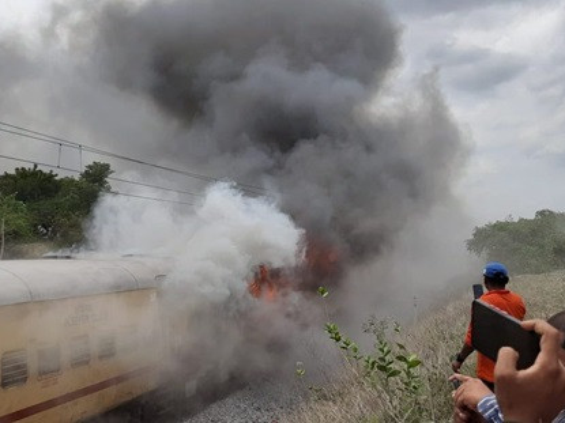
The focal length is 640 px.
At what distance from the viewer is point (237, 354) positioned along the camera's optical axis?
11975 mm

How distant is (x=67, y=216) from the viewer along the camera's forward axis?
3621 cm

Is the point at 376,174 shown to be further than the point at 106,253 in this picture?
Yes

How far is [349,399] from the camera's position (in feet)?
20.3

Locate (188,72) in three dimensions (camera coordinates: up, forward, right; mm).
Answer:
(4745, 21818, -3208)

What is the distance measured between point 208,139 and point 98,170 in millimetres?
24343

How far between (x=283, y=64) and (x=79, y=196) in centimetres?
2299

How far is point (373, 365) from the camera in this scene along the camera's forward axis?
15.8 ft

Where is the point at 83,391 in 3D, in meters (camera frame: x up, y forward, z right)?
(-2.27, 8.04, -2.51)

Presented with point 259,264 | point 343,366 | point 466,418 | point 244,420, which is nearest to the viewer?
point 466,418

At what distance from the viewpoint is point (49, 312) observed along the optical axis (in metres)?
7.66

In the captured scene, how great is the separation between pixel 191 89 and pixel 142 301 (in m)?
13.6

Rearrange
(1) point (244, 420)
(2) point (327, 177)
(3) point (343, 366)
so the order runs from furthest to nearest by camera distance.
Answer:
1. (2) point (327, 177)
2. (1) point (244, 420)
3. (3) point (343, 366)

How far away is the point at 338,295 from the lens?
744 inches

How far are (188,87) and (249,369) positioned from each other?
12558 mm

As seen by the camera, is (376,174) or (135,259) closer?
(135,259)

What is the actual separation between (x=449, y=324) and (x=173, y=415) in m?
4.66

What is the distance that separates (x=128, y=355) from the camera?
904cm

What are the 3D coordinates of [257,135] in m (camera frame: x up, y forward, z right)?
(2.48, 20.83, -0.80)

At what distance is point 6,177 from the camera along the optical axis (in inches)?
1710

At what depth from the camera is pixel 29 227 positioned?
3282cm

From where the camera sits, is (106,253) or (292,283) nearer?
(106,253)

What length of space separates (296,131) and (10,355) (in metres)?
15.2
